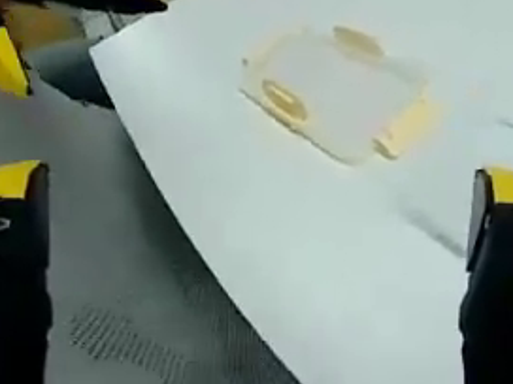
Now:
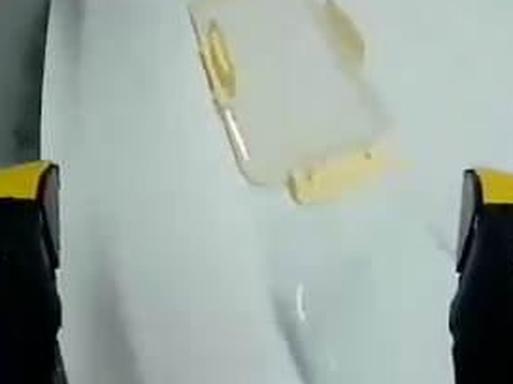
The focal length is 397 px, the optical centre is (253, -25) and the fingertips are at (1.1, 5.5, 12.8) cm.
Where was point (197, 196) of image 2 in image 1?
[318, 192]
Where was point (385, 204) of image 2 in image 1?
[453, 122]
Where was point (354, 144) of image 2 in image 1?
[409, 101]
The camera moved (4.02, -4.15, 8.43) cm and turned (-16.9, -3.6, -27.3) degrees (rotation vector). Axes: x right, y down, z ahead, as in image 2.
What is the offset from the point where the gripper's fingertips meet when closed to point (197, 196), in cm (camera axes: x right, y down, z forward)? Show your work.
Match in image 1: (318, 192)
Lens distortion: large, but it has little effect on this depth
With the camera's turn undone = (318, 192) rotated by (16.9, 3.6, 27.3) degrees = (264, 72)
Shift in y = 72 - 196 = -124 px
Pixels from centre = 72 - (-25) = 97 px
Depth = (focal length * move down - pixels from centre * move ahead) / shift = (397 * (-4.15) - 97 * 8.43) / (-124) = (-1647.55 - 817.71) / (-124) = -2465.26 / (-124) = 19.9 cm
Right of the camera ≈ -3.2 cm
Down from the camera ≈ 12.6 cm
Offset = (right, down, depth) - fingertips = (-3.2, 12.6, 19.9) - (1.1, 5.5, 12.8) = (-4.3, 7.1, 7.1) cm
If I closed now, would that point be between the fingertips? no
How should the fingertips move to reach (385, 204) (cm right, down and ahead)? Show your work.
Match in image 1: (453, 122)
Lens distortion: large, but it has little effect on this depth
With the camera's turn undone = (453, 122) rotated by (16.9, 3.6, 27.3) degrees = (406, 79)
Shift in y = 79 - 204 = -125 px
Pixels from centre = 79 - (-25) = 104 px
Depth = (focal length * move down - pixels from centre * move ahead) / shift = (397 * (-4.15) - 104 * 8.43) / (-125) = (-1647.55 - 876.72) / (-125) = -2524.27 / (-125) = 20.2 cm
Right of the camera ≈ 8.0 cm
Down from the camera ≈ 13.8 cm
Offset = (right, down, depth) - fingertips = (8.0, 13.8, 20.2) - (1.1, 5.5, 12.8) = (6.9, 8.3, 7.4) cm
If I closed now, would that point be between the fingertips? no
